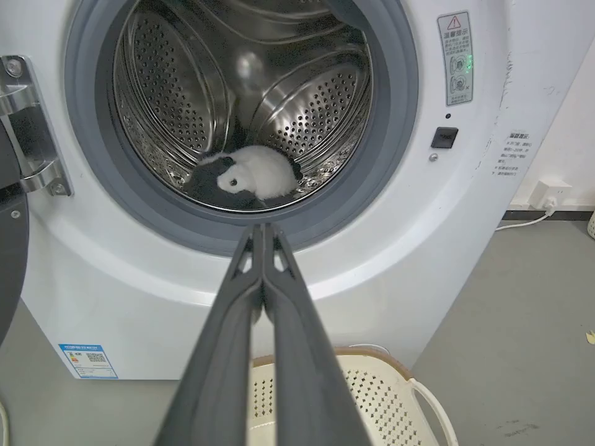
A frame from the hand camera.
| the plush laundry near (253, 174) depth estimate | 0.561 m |
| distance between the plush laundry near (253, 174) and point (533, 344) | 0.757 m |
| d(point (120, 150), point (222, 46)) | 0.411 m |
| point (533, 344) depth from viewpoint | 0.725 m |
